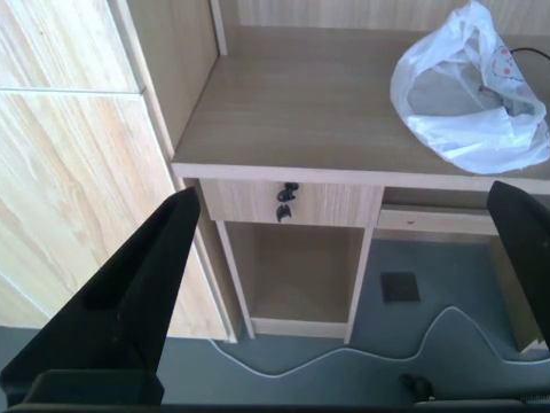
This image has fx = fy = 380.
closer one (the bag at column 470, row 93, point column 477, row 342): The bag at column 470, row 93.
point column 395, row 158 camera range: 53 cm.
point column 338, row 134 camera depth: 57 cm.
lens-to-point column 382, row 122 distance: 59 cm.
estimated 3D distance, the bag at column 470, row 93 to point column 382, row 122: 19 cm.
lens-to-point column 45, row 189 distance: 61 cm.
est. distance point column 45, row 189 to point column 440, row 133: 59 cm.
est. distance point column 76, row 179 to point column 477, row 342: 103 cm.
